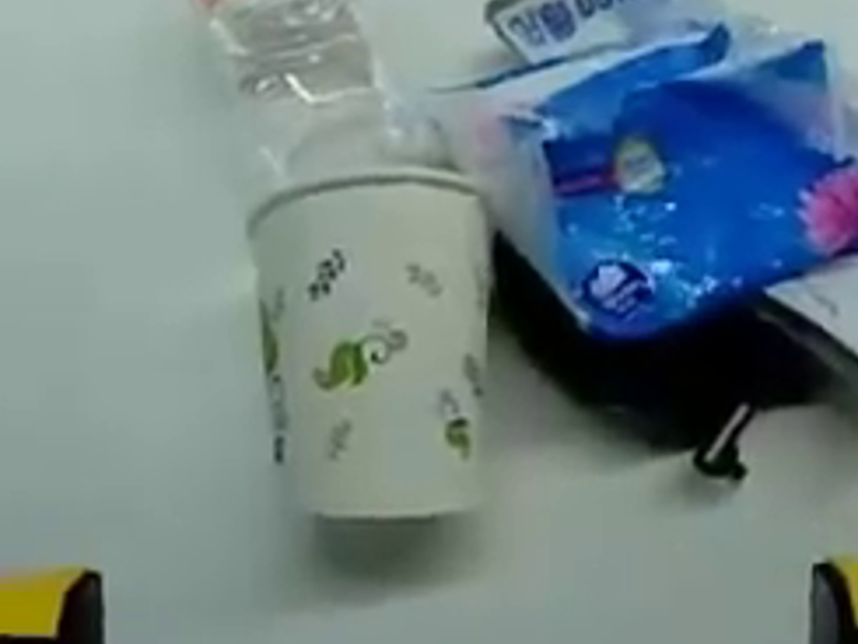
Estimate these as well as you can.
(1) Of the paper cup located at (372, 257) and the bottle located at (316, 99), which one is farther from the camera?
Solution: bottle
